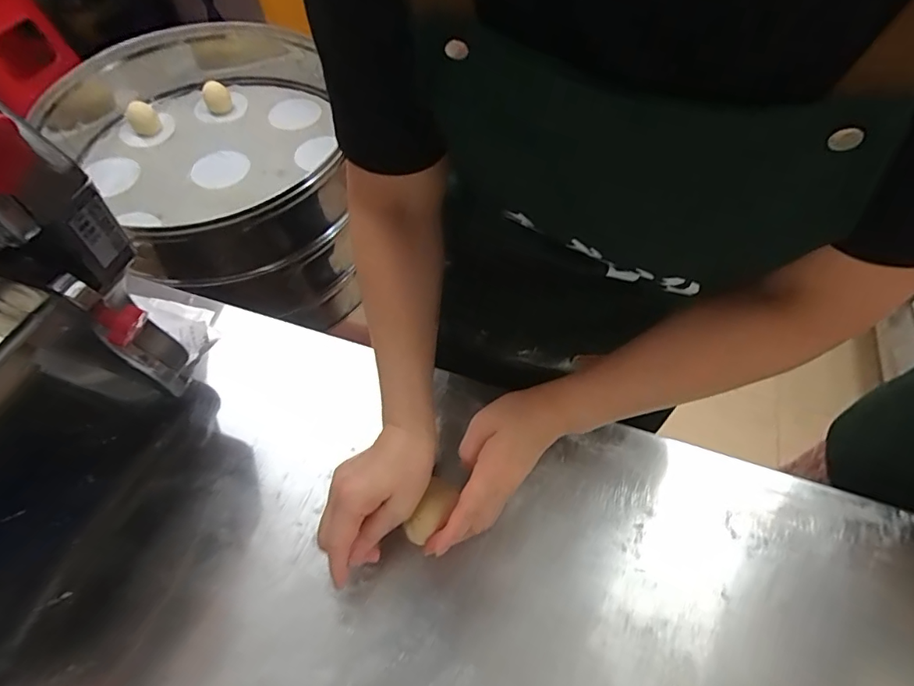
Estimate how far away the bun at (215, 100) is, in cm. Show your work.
Endpoints: (217, 81), (217, 115)
True span ≈ 6.4 cm
Apparent span = 115 − 81 = 34 px
Focal length ≈ 480 px
Distance from the camera = focal length × true span ÷ apparent span = 480 × 6.4 ÷ 34 = 90.4 cm
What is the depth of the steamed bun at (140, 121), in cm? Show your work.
Endpoints: (132, 101), (155, 136)
True span ≈ 7.5 cm
Apparent span = √((155 − 132)² + (136 − 101)²) = 42 px
Distance from the camera = focal length × true span ÷ apparent span = 480 × 7.5 ÷ 42 = 85.7 cm
